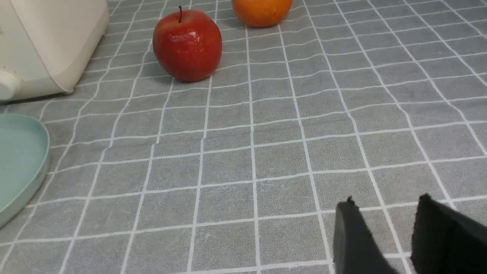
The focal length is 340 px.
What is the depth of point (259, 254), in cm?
24.2
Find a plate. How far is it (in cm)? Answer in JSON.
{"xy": [24, 134], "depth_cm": 37.3}
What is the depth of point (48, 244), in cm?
27.1
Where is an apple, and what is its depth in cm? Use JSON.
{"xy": [187, 38], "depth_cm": 37.9}
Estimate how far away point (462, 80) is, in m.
0.357
